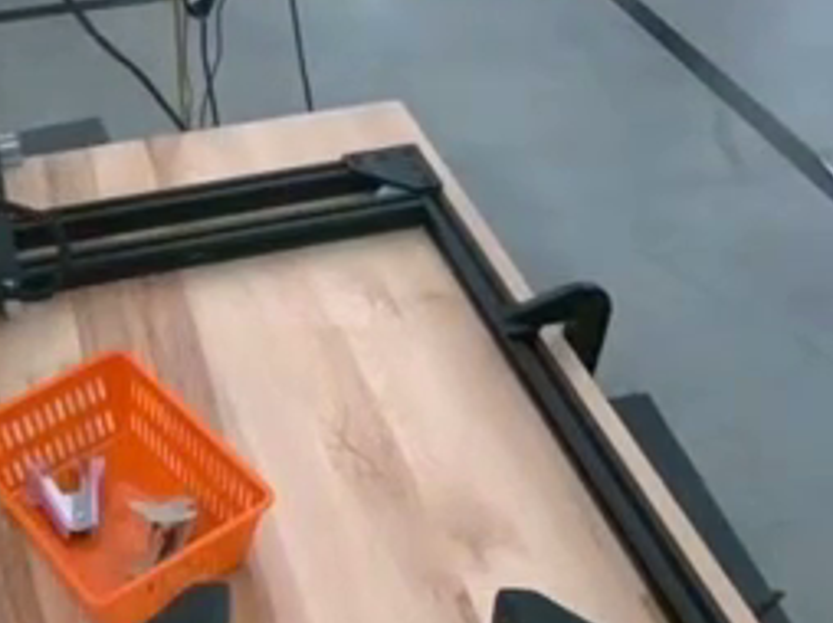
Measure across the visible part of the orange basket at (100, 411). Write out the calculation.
Real size ~ 11.7 cm
Edge pixels: (36, 548), (197, 419)
Size in pixels = sqrt((197 - 36)**2 + (548 - 419)**2) = 206 px
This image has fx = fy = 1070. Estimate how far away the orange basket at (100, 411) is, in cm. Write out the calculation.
Distance = focal length * real size / size in pixels = 1070 * 11.7 / 206 = 60.8 cm
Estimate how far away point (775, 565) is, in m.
1.626
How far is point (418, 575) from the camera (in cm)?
59.0
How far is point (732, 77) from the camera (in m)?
2.649
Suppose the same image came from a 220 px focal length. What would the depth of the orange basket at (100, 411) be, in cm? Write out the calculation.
Distance = focal length * real size / size in pixels = 220 * 11.7 / 206 = 12.5 cm
